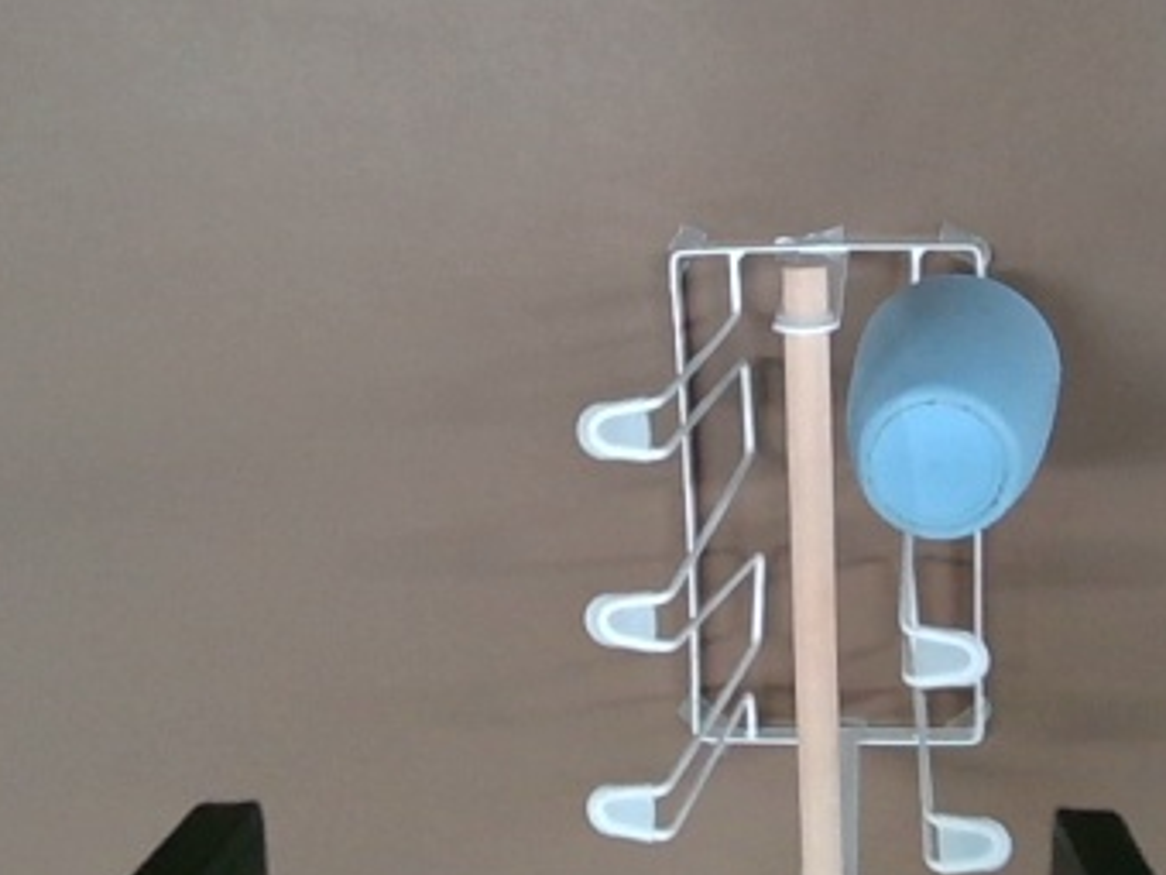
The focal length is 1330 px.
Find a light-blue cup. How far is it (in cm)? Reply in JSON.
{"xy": [955, 368], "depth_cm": 43.3}
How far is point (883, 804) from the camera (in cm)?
62.9
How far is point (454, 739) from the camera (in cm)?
64.4
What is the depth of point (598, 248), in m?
0.583
